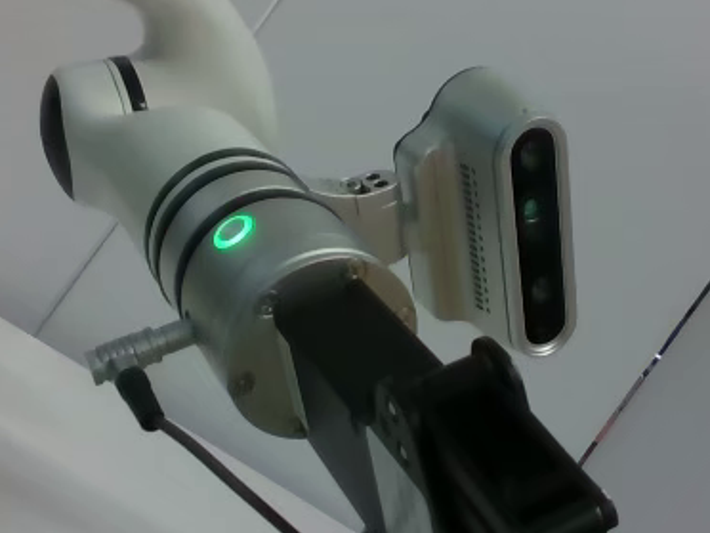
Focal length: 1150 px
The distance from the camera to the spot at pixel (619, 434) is 0.896 m.
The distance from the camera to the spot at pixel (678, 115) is 0.873 m.
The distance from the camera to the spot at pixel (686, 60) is 0.866 m.
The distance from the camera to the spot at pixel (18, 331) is 0.760 m.
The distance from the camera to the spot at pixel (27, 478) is 0.544 m.
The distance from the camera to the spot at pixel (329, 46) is 0.809 m.
